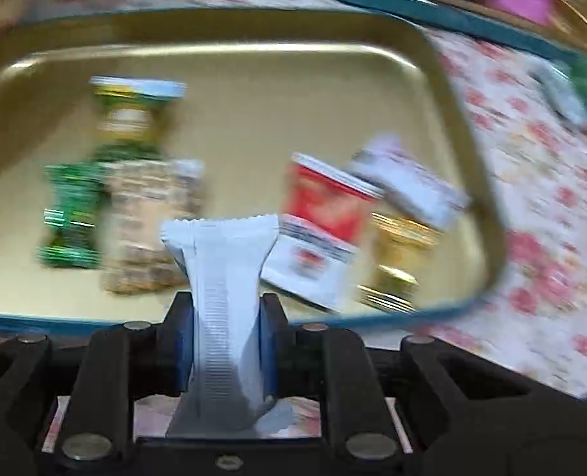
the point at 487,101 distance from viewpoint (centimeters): 33
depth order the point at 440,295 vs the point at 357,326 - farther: point at 440,295
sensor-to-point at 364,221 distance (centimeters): 26
